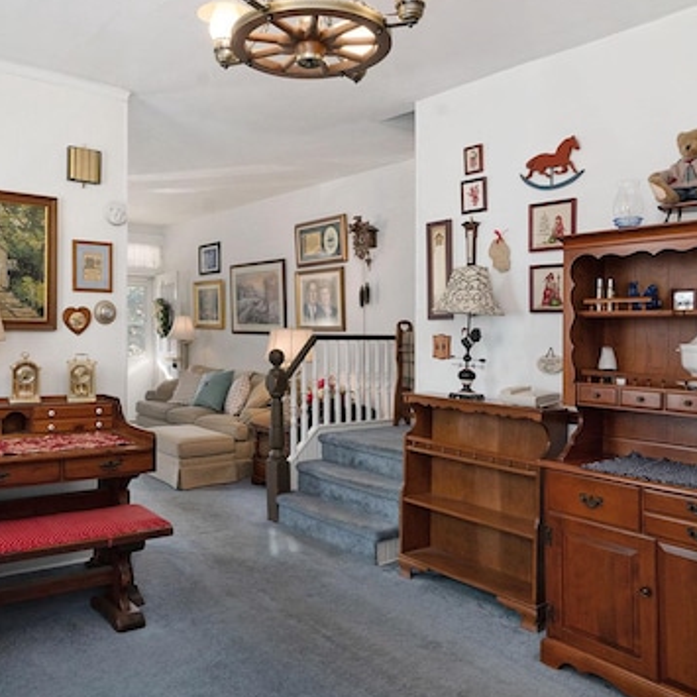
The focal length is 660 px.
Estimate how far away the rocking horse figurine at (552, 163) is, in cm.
360.5
